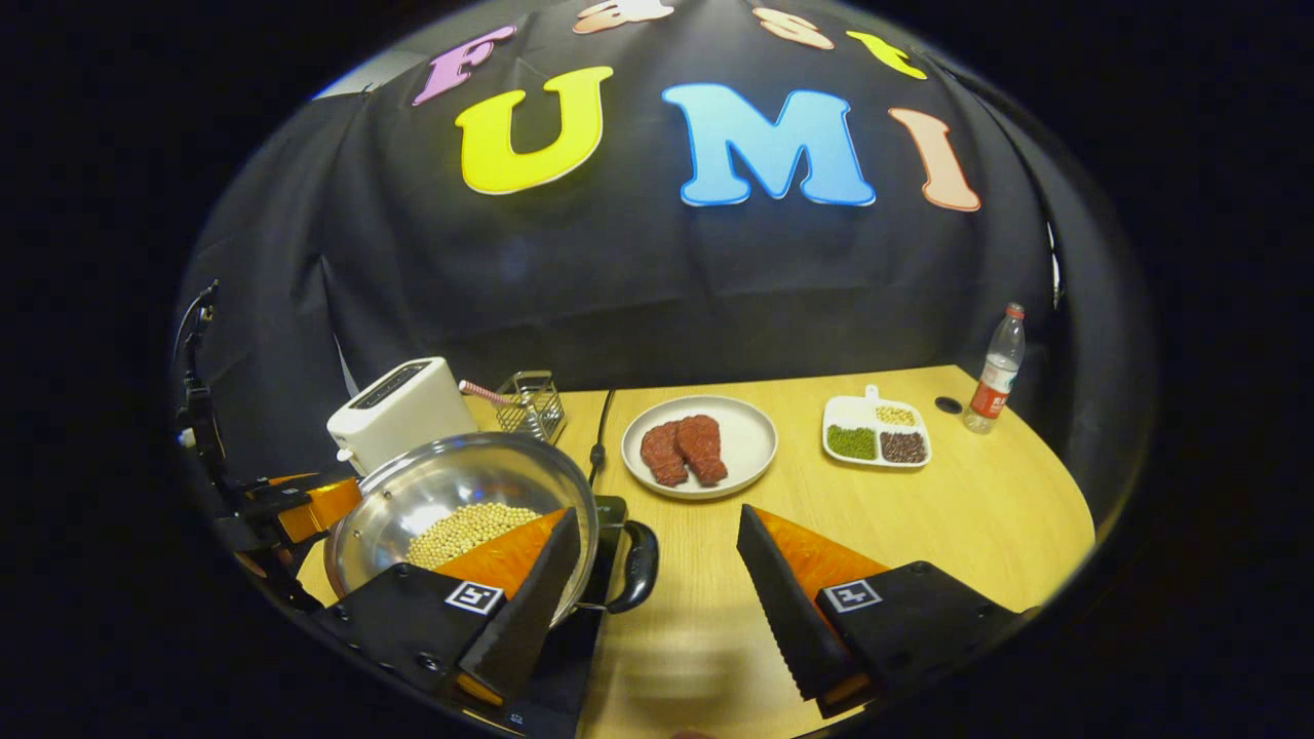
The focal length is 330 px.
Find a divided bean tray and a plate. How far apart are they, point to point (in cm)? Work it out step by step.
Divided bean tray: at (850, 412), depth ~ 44.2 cm
Plate: at (750, 439), depth ~ 44.0 cm
Gap across the image ~ 16.9 cm
Depth gap = 44.2 - 44.0 = 0.2 cm
Straight-line distance = sqrt(gap across the image**2 + depth gap**2) = sqrt(16.9**2 + 0.2**2) = 16.9 cm
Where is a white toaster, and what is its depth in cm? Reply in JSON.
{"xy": [408, 412], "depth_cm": 35.1}
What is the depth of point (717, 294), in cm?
55.4
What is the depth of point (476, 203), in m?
0.48
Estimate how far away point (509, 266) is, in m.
0.55
